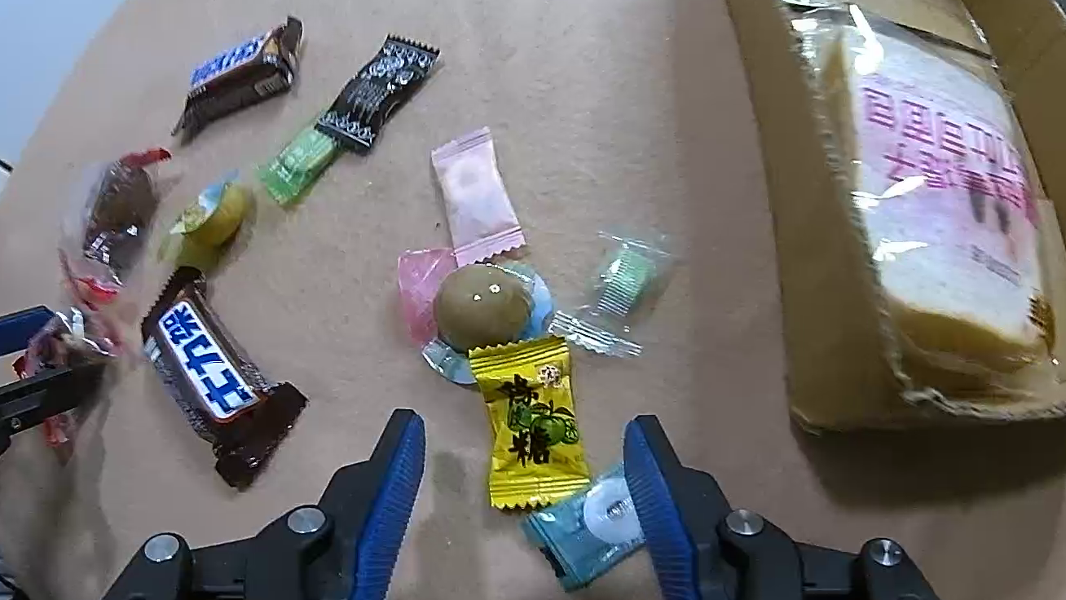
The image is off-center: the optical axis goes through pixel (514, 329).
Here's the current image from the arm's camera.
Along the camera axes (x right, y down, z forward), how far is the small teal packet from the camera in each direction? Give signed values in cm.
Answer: 1.8, 6.3, 12.5
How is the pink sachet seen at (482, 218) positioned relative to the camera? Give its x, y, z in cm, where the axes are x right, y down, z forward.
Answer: -1.2, -2.5, 15.7
